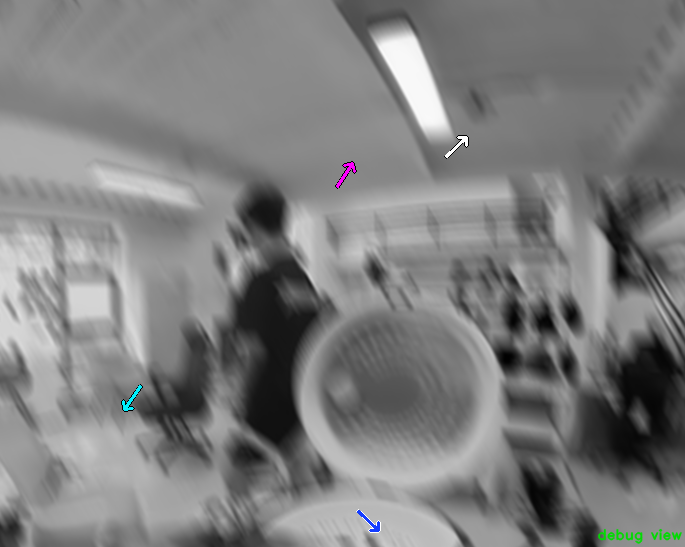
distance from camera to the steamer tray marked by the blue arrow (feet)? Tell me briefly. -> About 1.1 feet from the camera.
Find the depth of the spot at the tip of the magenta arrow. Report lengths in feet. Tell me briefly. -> Looks like 12.5 feet.
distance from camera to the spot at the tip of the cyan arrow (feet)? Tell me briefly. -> Around 9.9 feet.
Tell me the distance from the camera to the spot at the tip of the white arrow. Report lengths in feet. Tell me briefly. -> Somewhere near 10.8 feet.
